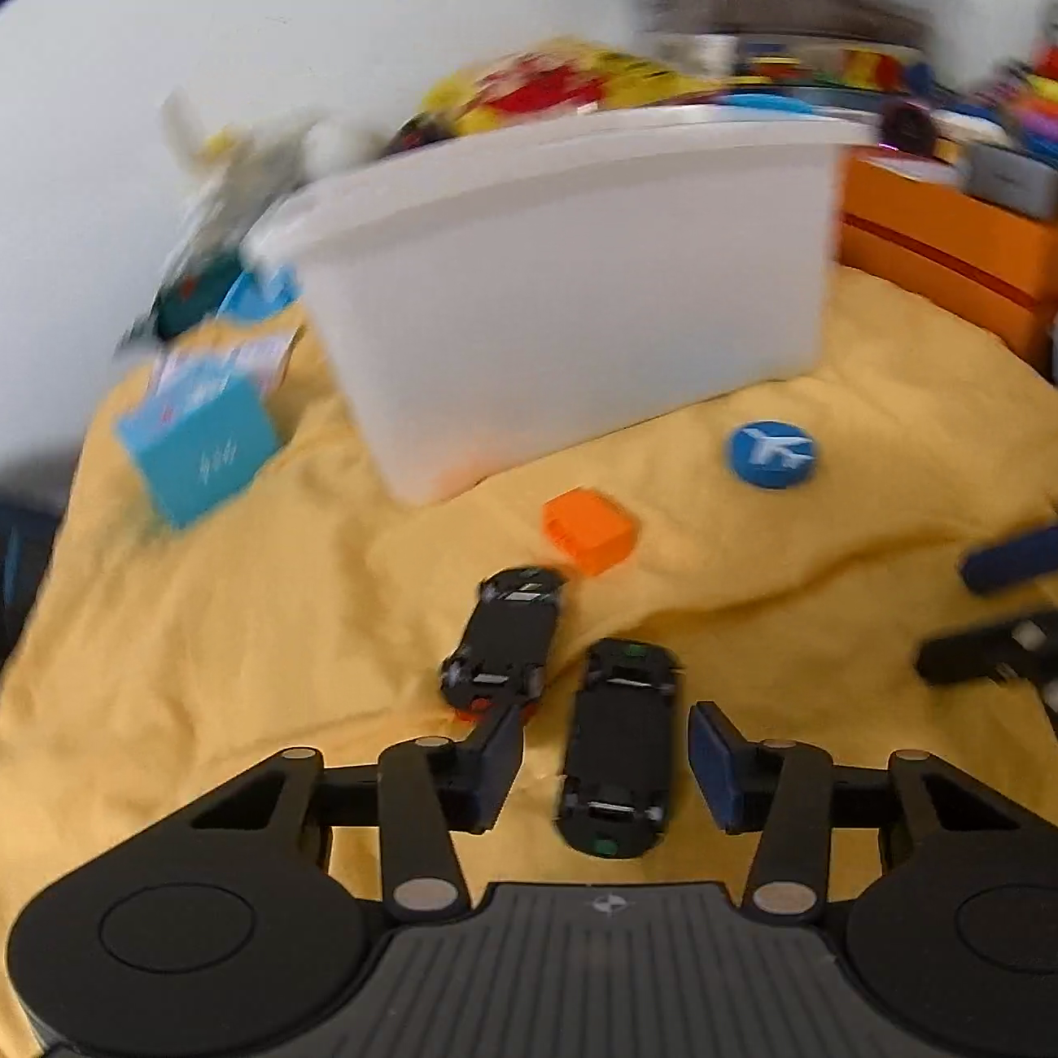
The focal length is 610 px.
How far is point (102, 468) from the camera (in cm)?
30.7
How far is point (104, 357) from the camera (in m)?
0.542
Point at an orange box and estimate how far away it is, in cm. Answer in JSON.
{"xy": [964, 235], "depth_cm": 28.8}
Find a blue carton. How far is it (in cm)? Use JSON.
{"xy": [195, 443], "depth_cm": 25.4}
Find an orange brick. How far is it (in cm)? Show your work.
Location: (588, 529)
Endpoints: (558, 496), (622, 560)
Size in the image = √((622 − 558)² + (560 − 496)²) = 91 px
Actual size ≈ 3.4 cm
Distance = focal length × actual size / size in the image = 610 × 3.4 / 91 = 22.8 cm
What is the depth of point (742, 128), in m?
0.176
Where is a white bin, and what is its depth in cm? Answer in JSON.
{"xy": [570, 310], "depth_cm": 21.9}
